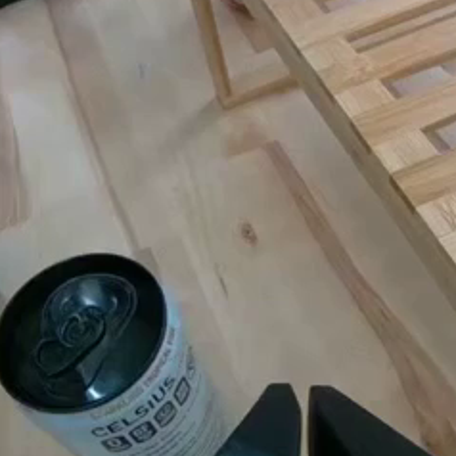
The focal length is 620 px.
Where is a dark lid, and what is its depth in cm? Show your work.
Position in the image: (81, 322)
Endpoints: (15, 398), (145, 268)
Apparent size = sqrt((145 - 15)^2 + (398 - 268)^2) = 184 px
Actual size: about 5.4 cm
Distance from the camera = focal length * actual size / apparent size = 620 * 5.4 / 184 = 18.2 cm
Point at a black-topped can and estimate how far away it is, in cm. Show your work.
Position in the image: (98, 370)
Endpoints: (54, 436), (177, 312)
Apparent size = sqrt((177 - 54)^2 + (436 - 312)^2) = 175 px
Actual size: about 5.1 cm
Distance from the camera = focal length * actual size / apparent size = 620 * 5.1 / 175 = 18.1 cm
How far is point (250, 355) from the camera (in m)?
0.349
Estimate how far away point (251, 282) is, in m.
0.374
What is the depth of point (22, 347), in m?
0.188
